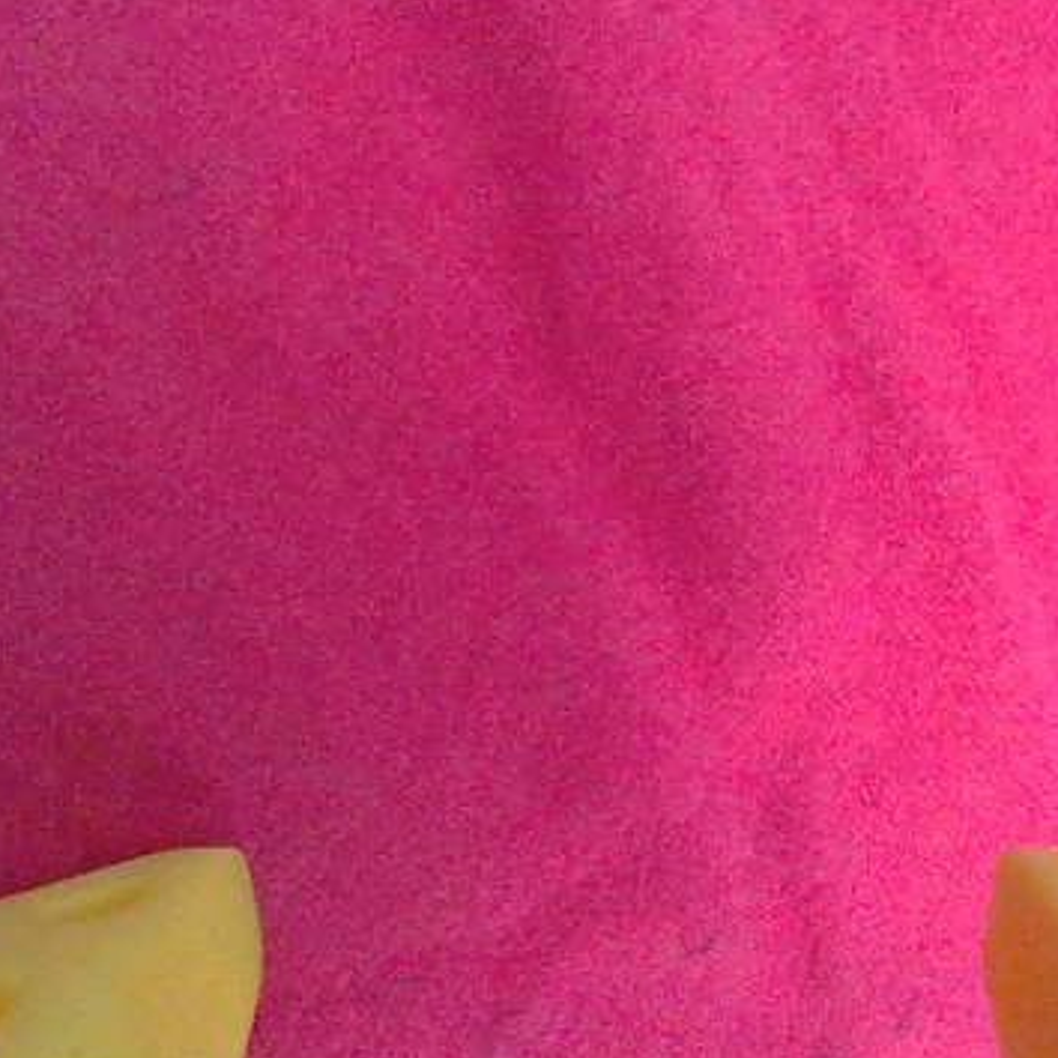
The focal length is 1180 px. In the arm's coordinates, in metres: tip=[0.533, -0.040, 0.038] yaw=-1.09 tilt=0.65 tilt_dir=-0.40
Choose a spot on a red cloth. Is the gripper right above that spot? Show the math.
Red cloth: at (626, 366)
Where the gripper would land: (545, 861)
Offset right in the image ≈ 0.007 m
Offset up in the image ≈ 0.045 m
Image right, in the arm's axes = (cos(yaw), sin(yaw)) = (cos(-1.09), sin(-1.09)) = (0.462, -0.887)
Image up, in the arm's axes = (-sin(yaw), cos(yaw)) = (0.887, 0.462)
Move = offset right × image right + offset up × image up = 0.007 × (0.462, -0.887) + 0.045 × (0.887, 0.462) = (0.043, 0.015) m
New position = tip + move = (0.533, -0.040) + (0.043, 0.015) = (0.576, -0.025) m
Length of the move = √(0.043² + 0.015²) = 0.046 m
Lined up (within 0.02 m)? 0.046 ≥ 0.02, so no
